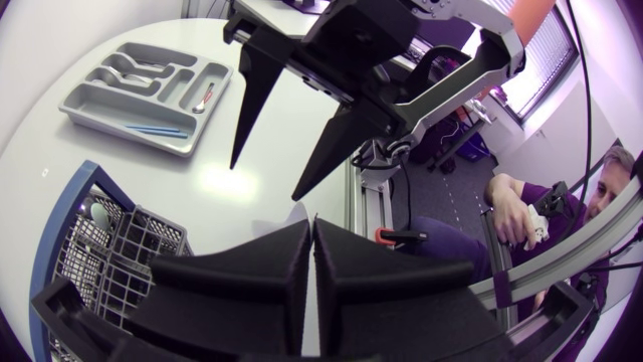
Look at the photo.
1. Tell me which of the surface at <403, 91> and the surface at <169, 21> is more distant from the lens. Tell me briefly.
The surface at <403, 91>, by depth.
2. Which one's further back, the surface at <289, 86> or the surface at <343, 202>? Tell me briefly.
I think the surface at <289, 86>.
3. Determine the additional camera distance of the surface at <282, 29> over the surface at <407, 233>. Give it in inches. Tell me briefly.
Looks like 18.9 inches.
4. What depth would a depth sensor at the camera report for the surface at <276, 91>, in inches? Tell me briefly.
The surface at <276, 91> sits about 22.0 inches away.
